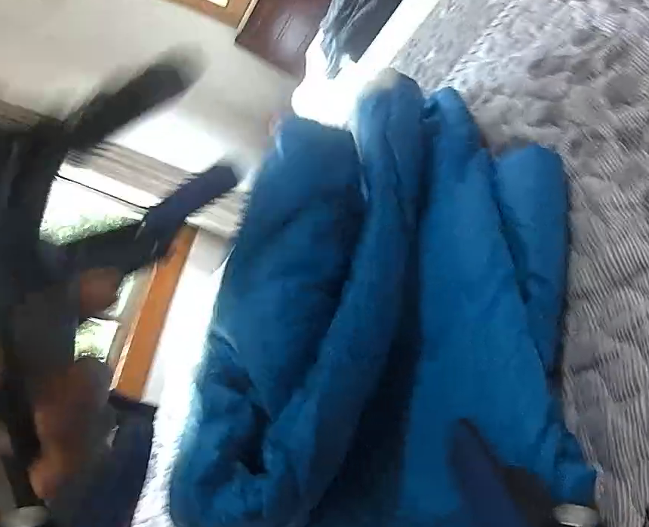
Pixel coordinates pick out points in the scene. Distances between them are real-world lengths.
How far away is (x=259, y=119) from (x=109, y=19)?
1326mm

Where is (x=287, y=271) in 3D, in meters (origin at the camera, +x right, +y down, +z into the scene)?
(-0.013, 0.003, 0.163)

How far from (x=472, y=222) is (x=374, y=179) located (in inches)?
1.67

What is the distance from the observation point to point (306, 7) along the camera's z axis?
2533 mm

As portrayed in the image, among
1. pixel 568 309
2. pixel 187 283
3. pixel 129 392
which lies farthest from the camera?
pixel 187 283

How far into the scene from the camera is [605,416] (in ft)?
0.388

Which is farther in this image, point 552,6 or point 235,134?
point 235,134

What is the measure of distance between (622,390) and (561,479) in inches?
1.37

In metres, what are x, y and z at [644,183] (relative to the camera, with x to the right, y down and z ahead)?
(0.114, -0.031, 0.135)

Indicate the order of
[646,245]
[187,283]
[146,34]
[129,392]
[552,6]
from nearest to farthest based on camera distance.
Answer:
[646,245] < [552,6] < [129,392] < [187,283] < [146,34]

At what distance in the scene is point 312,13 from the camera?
8.400 feet

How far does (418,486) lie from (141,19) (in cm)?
328.7

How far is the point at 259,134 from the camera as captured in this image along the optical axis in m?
3.160

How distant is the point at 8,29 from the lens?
7.521 ft

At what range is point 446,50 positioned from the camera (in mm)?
332

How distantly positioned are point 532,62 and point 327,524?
248 millimetres

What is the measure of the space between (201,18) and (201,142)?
2.864 ft

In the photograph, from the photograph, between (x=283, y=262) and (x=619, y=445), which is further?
(x=283, y=262)

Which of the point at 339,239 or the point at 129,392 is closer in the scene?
the point at 339,239

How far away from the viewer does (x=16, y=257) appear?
0.152 m

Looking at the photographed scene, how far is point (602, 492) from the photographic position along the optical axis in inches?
4.20

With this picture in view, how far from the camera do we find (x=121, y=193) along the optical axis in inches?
88.90

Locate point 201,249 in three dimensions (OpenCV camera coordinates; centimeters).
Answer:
(-65.3, -8.1, 240.2)
